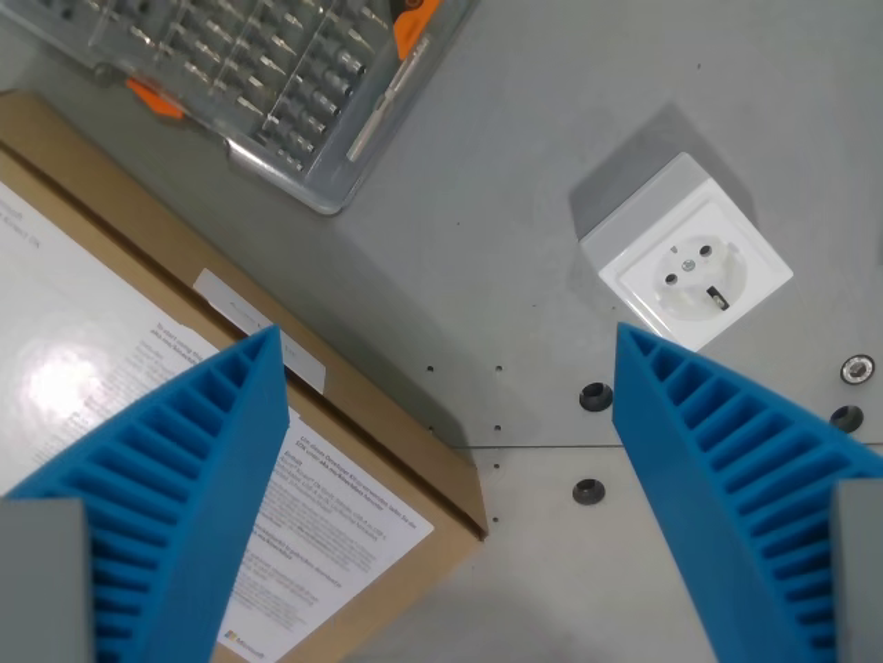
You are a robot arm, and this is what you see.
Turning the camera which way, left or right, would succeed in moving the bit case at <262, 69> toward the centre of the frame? left
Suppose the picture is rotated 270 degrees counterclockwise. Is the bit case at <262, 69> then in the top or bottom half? top
